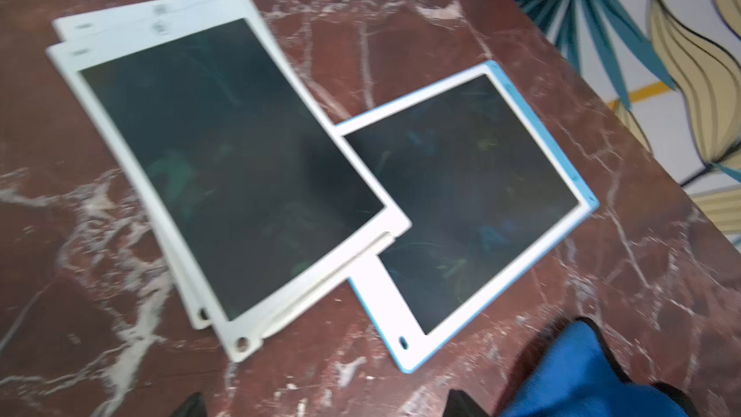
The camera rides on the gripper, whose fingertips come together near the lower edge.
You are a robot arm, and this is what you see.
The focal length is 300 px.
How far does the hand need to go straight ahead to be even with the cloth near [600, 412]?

Approx. 8 cm.

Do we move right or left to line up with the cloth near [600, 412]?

Right.

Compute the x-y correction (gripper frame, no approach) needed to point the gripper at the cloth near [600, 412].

20 cm to the right and 12 cm down.

